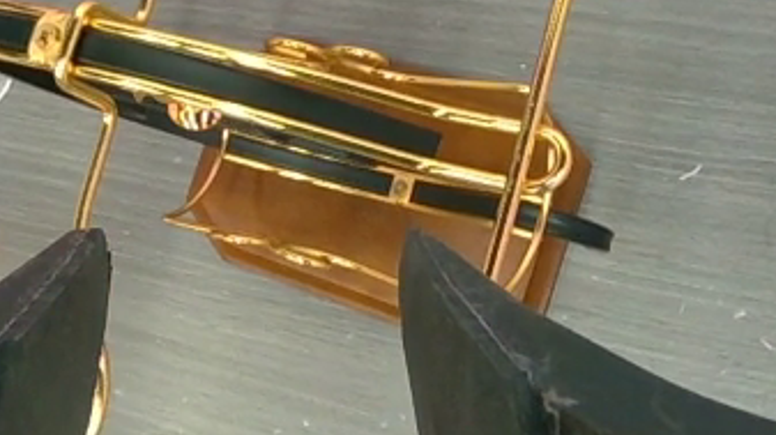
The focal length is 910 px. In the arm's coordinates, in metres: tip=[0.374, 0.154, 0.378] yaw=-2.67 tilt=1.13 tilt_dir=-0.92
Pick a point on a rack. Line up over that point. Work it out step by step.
Rack: at (300, 97)
Spot straight below the gripper: (507, 318)
Gap right in the image ~ -0.017 m
Gap up in the image ~ 0.049 m
Image right, in the arm's axes = (cos(yaw), sin(yaw)) = (cos(-2.67), sin(-2.67)) = (-0.891, -0.454)
Image up, in the arm's axes = (-sin(yaw), cos(yaw)) = (0.454, -0.891)
Move = gap right * image right + gap up * image up = -0.017 * (-0.891, -0.454) + 0.049 * (0.454, -0.891) = (0.037, -0.036) m
New position = tip + move = (0.374, 0.154) + (0.037, -0.036) = (0.411, 0.118) m
Distance to move = sqrt(0.037**2 + (-0.036)**2) = 0.052 m
Lined up before moving (within 0.02 m)? 0.052 >= 0.02, so no
